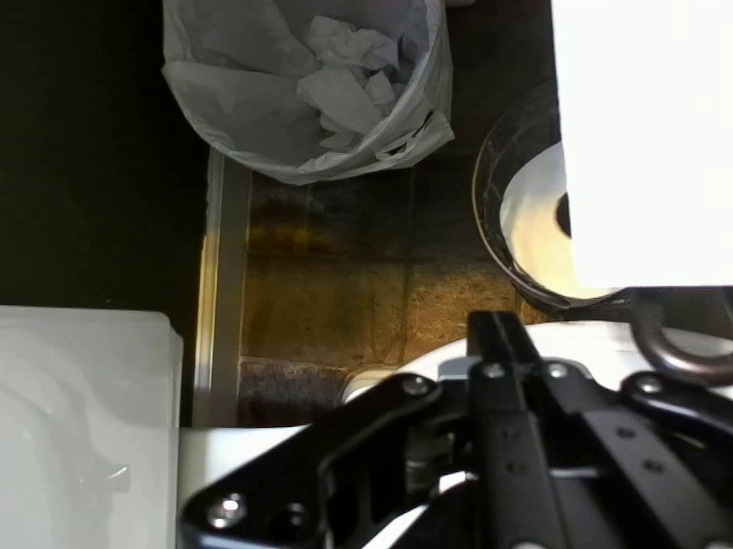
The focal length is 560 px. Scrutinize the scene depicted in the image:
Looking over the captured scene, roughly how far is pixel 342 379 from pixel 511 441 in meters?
0.696

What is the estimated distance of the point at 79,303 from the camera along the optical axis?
576mm

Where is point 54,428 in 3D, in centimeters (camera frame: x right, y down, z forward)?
(-17.7, 8.8, 32.9)

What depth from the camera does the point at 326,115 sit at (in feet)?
2.251

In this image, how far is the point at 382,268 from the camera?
2.532 ft

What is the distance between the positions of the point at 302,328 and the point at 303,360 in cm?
4.5

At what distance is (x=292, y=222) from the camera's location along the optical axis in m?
0.818

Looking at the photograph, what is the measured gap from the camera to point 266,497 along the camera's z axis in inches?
3.48

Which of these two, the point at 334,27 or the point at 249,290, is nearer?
the point at 334,27

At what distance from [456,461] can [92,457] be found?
0.308 m

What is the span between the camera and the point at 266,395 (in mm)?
812

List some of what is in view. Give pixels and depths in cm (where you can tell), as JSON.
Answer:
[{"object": "white tissue roll", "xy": [682, 145], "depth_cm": 12.9}, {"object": "metal tissue holder", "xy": [702, 367]}, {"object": "toilet", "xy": [587, 340]}, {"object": "basket", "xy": [545, 293]}, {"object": "lined bin", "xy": [247, 107], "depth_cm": 62.5}]

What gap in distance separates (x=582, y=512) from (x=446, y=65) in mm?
534

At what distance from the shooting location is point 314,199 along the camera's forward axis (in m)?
0.809

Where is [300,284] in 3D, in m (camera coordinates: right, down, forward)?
(-0.094, 0.014, 0.807)

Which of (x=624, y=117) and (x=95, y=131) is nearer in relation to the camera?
(x=624, y=117)

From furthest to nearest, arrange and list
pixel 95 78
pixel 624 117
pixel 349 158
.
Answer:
pixel 95 78, pixel 349 158, pixel 624 117

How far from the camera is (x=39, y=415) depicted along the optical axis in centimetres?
31.7
